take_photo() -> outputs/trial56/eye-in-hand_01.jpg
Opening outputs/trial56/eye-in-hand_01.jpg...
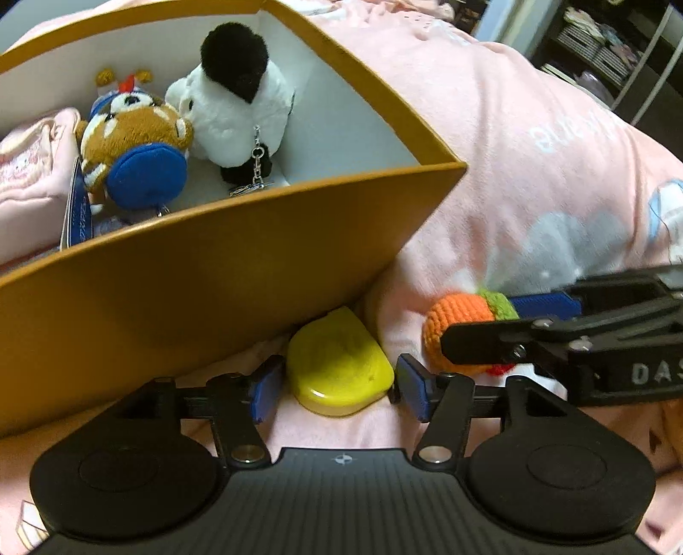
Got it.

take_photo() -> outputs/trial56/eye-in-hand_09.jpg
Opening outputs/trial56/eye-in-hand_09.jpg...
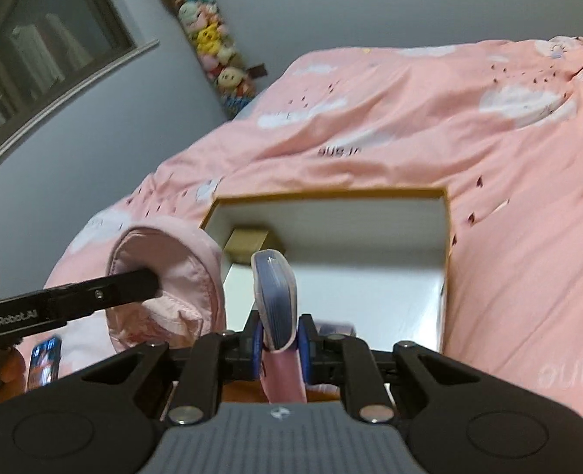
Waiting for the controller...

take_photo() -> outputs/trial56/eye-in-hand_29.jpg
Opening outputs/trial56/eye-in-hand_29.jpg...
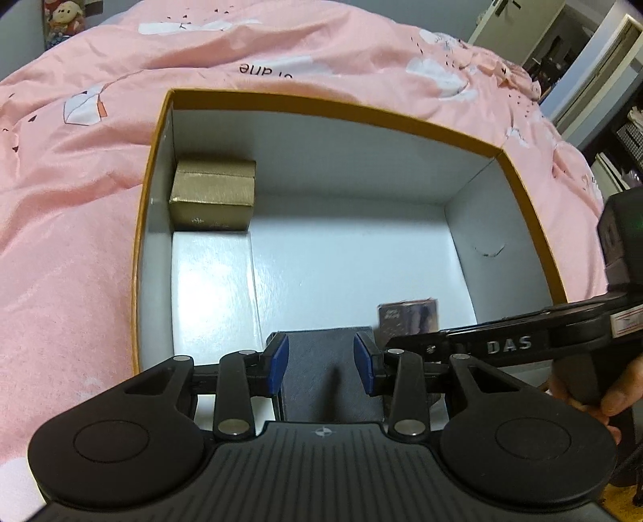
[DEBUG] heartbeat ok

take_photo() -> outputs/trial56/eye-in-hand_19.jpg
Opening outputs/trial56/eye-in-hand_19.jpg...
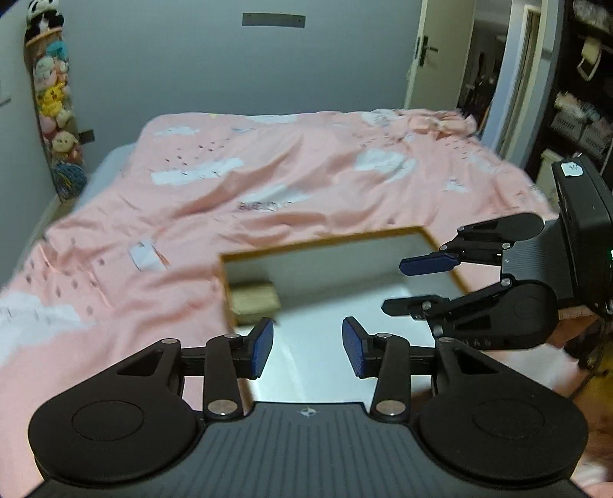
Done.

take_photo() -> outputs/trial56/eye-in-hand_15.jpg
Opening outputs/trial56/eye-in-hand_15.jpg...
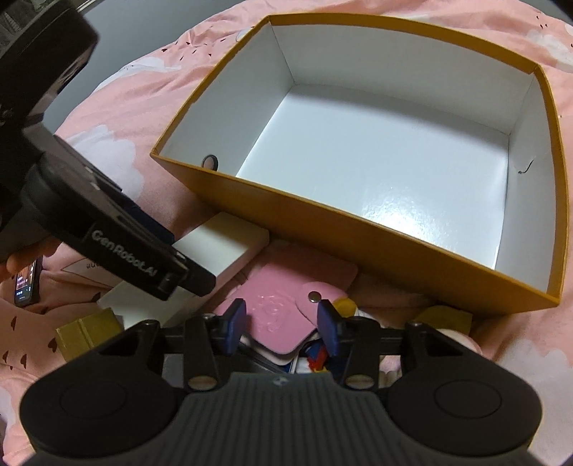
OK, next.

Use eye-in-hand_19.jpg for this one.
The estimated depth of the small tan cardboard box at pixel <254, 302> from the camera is 35 centimetres.
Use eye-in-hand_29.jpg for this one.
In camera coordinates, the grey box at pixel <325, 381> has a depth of 19 centimetres.
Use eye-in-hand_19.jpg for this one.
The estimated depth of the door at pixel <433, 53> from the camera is 159 centimetres.
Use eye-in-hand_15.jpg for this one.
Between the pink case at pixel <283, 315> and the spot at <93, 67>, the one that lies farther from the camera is the spot at <93, 67>.
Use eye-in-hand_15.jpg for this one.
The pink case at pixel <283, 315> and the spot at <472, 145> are 26 centimetres apart.
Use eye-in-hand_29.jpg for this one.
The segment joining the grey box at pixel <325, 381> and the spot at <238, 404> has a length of 13 centimetres.
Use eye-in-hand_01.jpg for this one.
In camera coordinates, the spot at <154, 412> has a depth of 7 centimetres.
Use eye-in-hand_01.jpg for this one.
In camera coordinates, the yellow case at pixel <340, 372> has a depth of 15 centimetres.
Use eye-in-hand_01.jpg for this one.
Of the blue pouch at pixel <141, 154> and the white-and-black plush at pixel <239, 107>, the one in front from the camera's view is the blue pouch.
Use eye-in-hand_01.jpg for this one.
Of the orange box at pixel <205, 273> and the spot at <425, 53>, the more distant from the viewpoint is the spot at <425, 53>.
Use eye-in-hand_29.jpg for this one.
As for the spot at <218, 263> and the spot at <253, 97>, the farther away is the spot at <218, 263>.
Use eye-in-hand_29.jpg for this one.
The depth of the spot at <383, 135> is 21 centimetres.
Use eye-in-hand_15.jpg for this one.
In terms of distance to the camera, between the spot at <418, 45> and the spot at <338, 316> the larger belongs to the spot at <418, 45>.
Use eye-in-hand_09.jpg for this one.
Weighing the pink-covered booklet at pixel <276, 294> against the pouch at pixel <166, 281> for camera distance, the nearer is the pink-covered booklet.
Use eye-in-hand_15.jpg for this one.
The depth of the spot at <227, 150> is 28 centimetres.
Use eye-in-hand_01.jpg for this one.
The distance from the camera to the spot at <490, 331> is 12 centimetres.
